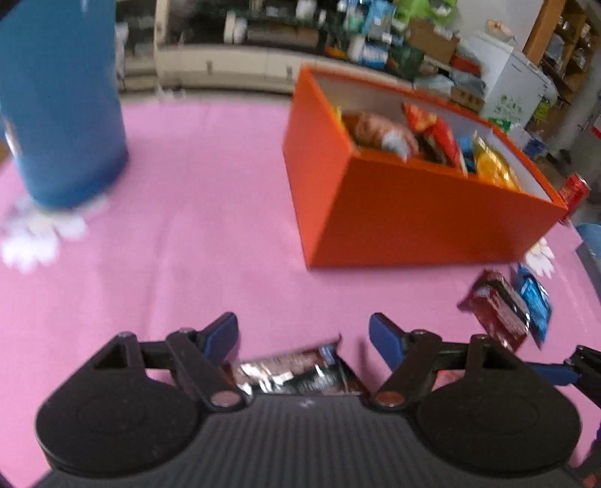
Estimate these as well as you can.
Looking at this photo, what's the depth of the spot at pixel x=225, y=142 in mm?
Roughly 295 mm from the viewpoint.

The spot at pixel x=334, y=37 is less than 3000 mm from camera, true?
yep

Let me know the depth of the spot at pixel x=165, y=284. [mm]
The camera is 177 mm from the spot at pixel x=165, y=284.

